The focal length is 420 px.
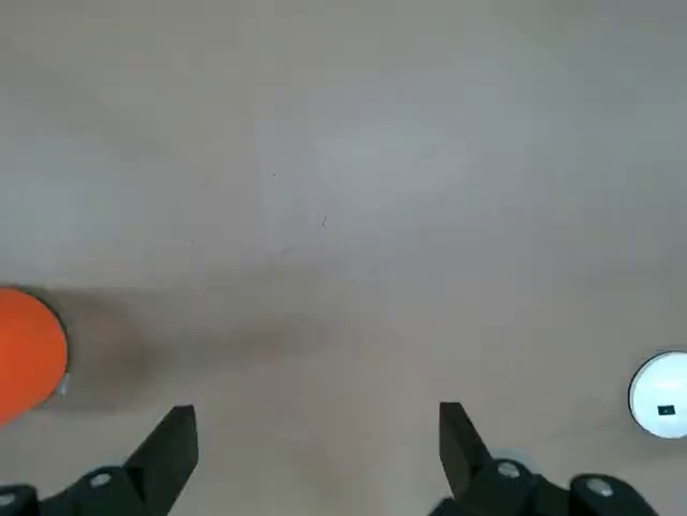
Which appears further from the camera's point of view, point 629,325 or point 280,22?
point 629,325

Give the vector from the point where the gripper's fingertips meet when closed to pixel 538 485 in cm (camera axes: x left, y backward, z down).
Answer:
(-5.3, 6.1, -0.3)

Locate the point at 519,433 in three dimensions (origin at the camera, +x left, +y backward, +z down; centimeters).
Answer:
(-27.4, -65.1, 27.4)

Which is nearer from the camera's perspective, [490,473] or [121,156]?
[490,473]

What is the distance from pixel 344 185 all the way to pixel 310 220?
69 millimetres

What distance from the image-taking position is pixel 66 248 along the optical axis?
0.589m

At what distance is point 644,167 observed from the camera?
1.996ft

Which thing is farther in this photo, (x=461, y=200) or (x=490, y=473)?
(x=461, y=200)

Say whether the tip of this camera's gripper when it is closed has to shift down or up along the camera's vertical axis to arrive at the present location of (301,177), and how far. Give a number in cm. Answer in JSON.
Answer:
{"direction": "up", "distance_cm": 17.1}

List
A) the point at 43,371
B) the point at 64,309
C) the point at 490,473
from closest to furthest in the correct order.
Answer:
the point at 490,473 → the point at 43,371 → the point at 64,309

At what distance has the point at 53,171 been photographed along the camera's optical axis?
0.576m

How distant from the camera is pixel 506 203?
60.7 cm

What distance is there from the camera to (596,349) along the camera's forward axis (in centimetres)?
63.9

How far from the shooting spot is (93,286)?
23.50 inches

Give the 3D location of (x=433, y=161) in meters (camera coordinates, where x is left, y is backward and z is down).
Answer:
(-0.126, -0.595, -0.140)

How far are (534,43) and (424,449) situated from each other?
62.2 cm

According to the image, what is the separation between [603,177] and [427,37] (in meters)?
0.328

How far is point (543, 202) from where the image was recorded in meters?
0.609

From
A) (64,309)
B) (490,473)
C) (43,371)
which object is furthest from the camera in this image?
(64,309)

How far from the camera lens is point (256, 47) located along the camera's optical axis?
0.568 meters

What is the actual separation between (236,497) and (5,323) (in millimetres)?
408

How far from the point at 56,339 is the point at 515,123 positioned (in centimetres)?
71.9

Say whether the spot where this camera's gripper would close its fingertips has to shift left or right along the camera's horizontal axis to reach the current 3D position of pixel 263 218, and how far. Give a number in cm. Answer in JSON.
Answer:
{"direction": "left", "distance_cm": 10.8}

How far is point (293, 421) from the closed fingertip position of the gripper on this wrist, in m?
0.520

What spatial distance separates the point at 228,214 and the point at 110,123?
20.3cm

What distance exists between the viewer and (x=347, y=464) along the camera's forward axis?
2.118ft

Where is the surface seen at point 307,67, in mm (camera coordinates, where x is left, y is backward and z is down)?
(52, -573, -267)
